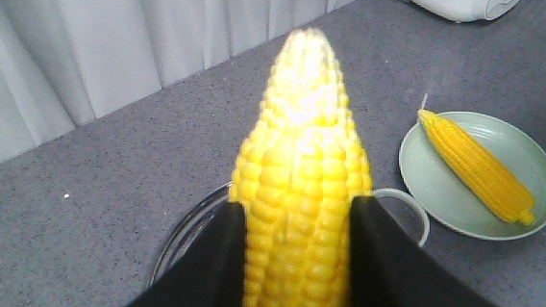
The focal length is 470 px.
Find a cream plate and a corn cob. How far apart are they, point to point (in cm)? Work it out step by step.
Cream plate: at (436, 189), depth ≈ 60.4 cm
Corn cob: at (479, 169), depth ≈ 57.9 cm
Gap in the image plane ≈ 5.2 cm
Depth gap = 60.4 - 57.9 = 2.5 cm
Distance = √(gap in the image plane² + depth gap²) = √(5.2² + 2.5²) = 5.8 cm
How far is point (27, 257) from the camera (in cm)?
53.6
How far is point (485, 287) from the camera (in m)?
0.53
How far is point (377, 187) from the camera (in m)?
0.61
